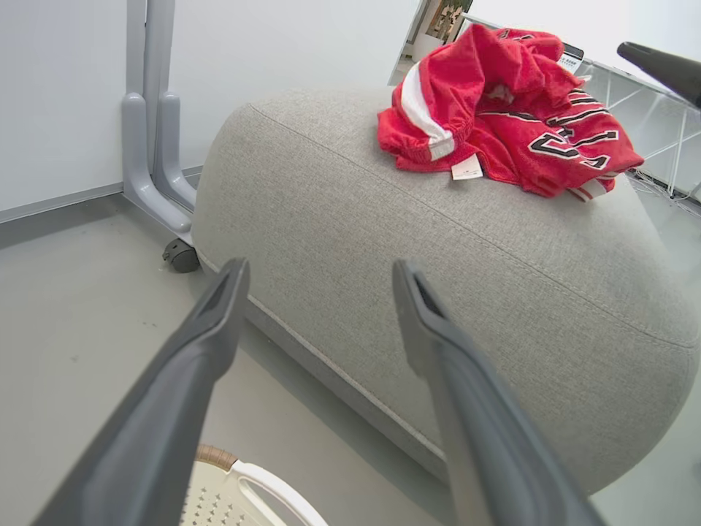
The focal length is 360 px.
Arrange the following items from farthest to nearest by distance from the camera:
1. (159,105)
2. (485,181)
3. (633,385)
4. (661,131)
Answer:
(661,131) → (159,105) → (485,181) → (633,385)

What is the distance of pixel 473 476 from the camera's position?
0.206ft

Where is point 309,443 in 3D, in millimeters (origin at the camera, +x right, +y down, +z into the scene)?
(-50, 221, 437)

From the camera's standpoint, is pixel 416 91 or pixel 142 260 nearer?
pixel 416 91

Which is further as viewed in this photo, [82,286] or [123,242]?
[123,242]

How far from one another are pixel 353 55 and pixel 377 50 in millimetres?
136

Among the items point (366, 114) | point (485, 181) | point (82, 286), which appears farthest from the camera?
point (82, 286)

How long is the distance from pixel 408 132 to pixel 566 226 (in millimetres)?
163

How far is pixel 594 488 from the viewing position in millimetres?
332

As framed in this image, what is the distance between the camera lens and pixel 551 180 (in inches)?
13.59

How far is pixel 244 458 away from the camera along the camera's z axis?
0.39 m

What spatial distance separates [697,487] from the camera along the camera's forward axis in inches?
24.72

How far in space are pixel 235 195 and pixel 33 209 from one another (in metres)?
0.34

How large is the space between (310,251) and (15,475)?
355mm

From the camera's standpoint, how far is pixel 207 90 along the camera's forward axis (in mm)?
621

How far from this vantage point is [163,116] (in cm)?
55.6

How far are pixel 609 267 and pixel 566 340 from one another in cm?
7.6

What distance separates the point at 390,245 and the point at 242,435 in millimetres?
287

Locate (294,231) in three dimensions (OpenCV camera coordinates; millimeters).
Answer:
(-56, -31, 360)

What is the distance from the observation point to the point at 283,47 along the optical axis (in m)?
0.72

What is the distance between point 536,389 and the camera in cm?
30.7

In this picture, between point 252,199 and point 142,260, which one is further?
point 142,260

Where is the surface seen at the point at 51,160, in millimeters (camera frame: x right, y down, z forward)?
(-424, -146, 452)
